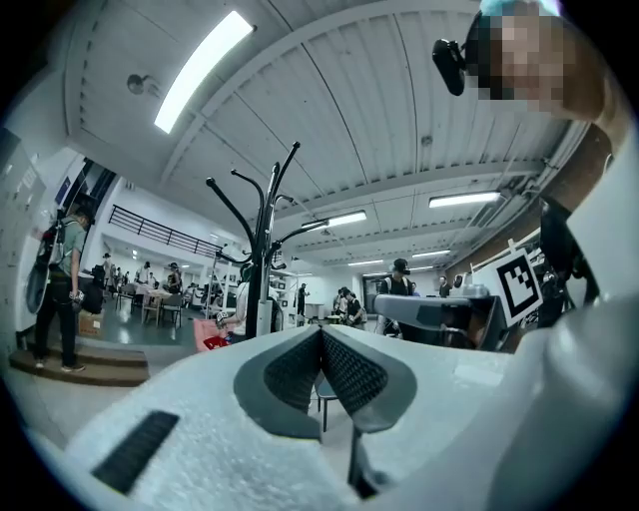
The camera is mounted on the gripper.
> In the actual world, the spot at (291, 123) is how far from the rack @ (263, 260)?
Close to 1.60 m.
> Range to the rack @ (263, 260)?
Maybe 0.39 m.
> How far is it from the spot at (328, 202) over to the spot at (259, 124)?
Around 1.49 m.
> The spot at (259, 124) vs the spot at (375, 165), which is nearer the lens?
That would be the spot at (259, 124).
